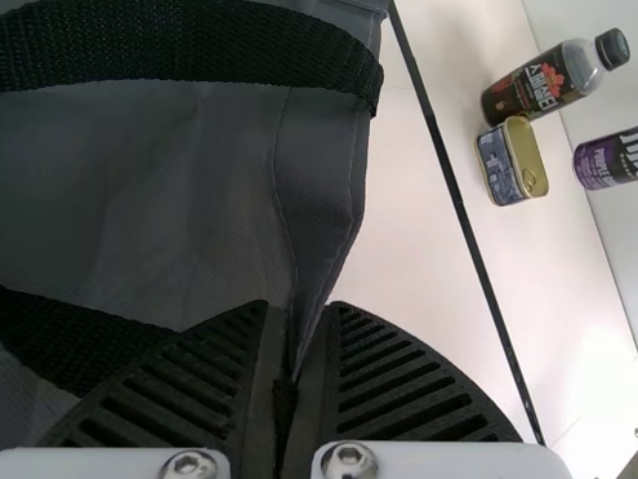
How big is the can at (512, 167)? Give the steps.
True size ≈ 9.2 cm
Opposite edges: (499, 125), (522, 200)
Size in pixels = √((522 − 499)² + (200 − 125)²) = 78 px
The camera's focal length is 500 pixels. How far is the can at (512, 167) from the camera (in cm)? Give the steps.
Distance = focal length × true size / size in pixels = 500 × 9.2 / 78 = 59.0 cm
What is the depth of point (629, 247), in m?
0.747
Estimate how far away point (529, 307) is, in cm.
62.2
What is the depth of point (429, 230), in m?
0.542
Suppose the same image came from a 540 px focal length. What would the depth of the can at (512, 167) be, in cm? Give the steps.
Distance = focal length × true size / size in pixels = 540 × 9.2 / 78 = 63.7 cm
